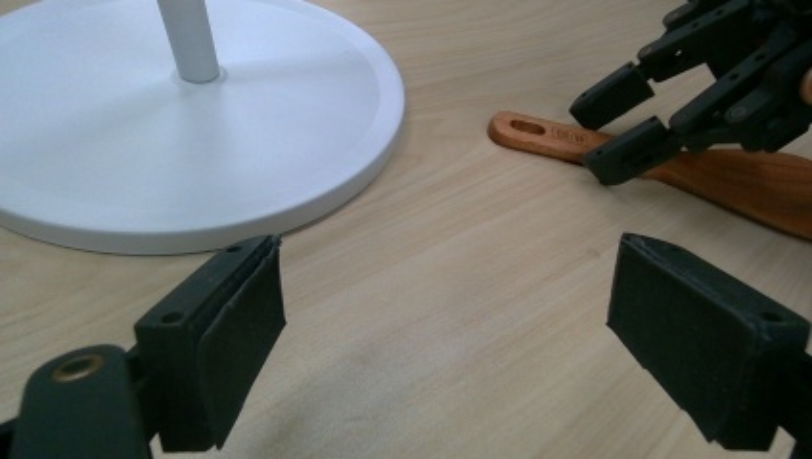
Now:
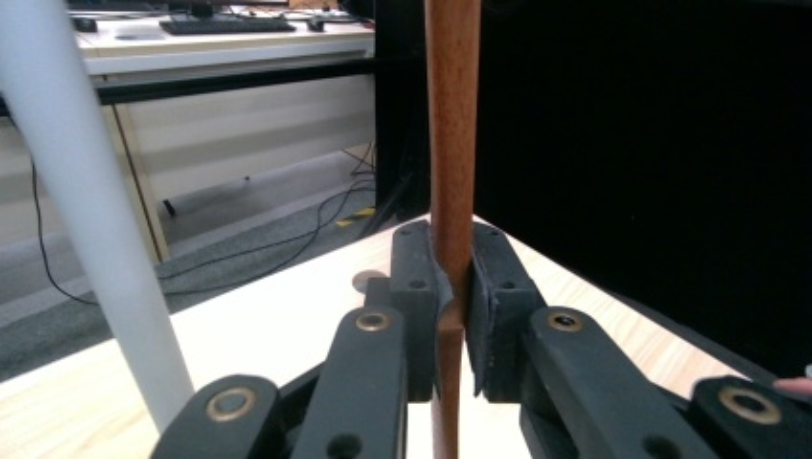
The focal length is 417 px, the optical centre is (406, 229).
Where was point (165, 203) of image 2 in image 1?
out of view
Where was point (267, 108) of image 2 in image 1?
out of view
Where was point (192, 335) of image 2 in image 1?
out of view
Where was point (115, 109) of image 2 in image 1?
out of view
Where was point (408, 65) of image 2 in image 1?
out of view
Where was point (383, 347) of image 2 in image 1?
on the gripper
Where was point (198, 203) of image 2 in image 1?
out of view
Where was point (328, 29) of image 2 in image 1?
out of view
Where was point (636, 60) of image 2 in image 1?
out of view
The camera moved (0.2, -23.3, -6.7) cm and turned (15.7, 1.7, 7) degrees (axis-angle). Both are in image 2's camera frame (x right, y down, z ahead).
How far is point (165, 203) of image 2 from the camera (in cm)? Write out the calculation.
Same point in image 1: out of view, so can't triangulate
Estimated depth ~ 172.4 cm
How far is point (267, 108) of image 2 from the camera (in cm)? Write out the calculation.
Same point in image 1: out of view, so can't triangulate
Estimated depth ~ 150.7 cm
